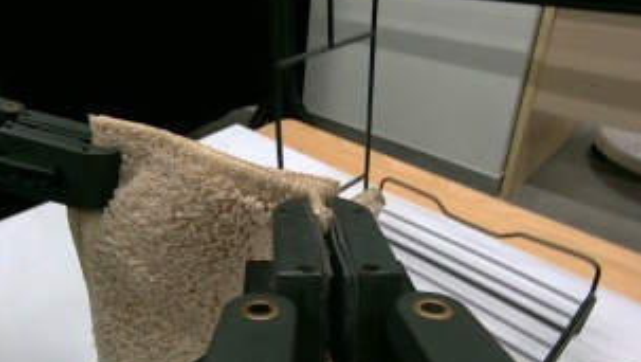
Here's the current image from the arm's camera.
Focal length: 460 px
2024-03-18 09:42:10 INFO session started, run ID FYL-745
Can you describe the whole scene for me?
A tan towel hangs between a black gripper in the foreground and another dark gripper at the left. Behind it is a black wire rack on a white surface with a wood-coloured edge. Farther back there is a pale grey panel, some wooden furniture and a grey floor.

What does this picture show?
Two dark robot grippers are holding up a tan, fluffy towel over a white surface, next to a black wire rack.

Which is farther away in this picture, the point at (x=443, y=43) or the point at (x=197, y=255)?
point at (x=443, y=43)

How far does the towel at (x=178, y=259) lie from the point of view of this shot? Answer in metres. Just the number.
0.16

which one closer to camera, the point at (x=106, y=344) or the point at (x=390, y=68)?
point at (x=106, y=344)

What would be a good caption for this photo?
Two robot grippers hold a tan towel beside a black wire rack.

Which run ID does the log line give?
The run ID in the log is FYL-745.

